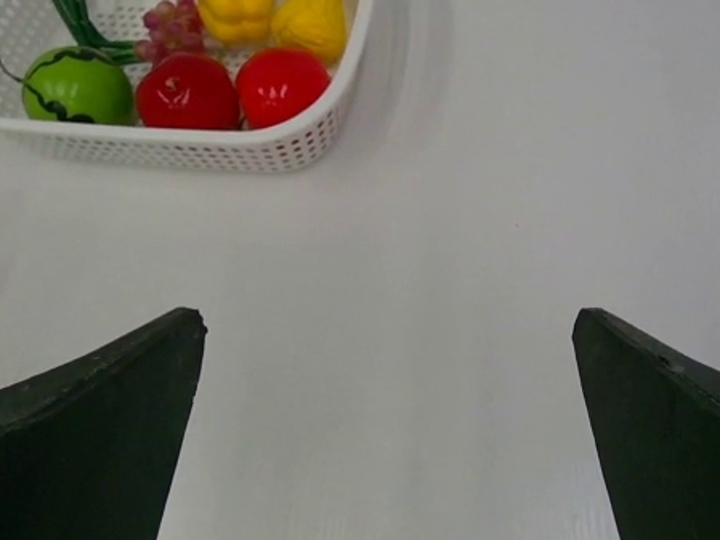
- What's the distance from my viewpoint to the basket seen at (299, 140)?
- Its depth is about 47.1 cm.
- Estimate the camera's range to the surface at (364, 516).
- The surface at (364, 516) sits about 41.3 cm away.
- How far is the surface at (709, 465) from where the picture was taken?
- The surface at (709, 465) sits about 8.4 cm away.
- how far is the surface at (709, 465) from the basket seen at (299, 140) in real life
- Roughly 41.7 cm.
